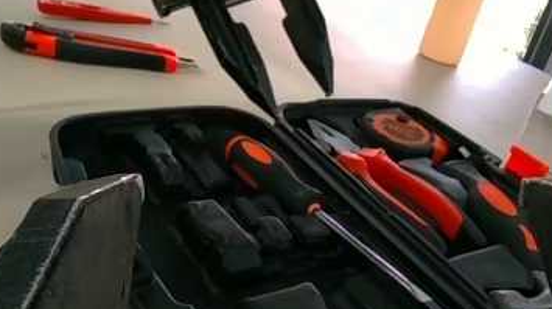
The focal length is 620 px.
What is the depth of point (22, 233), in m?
0.070
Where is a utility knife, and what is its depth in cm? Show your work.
Pixel: (83, 47)
Endpoints: (0, 34), (184, 66)
Span in the image = √((184 − 0)² + (66 − 34)²) = 187 px
Real span ≈ 13.9 cm
Distance from the camera = focal length × real span / span in the image = 620 × 13.9 / 187 = 46.1 cm
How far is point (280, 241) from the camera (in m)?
0.290
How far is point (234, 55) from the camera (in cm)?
35.0
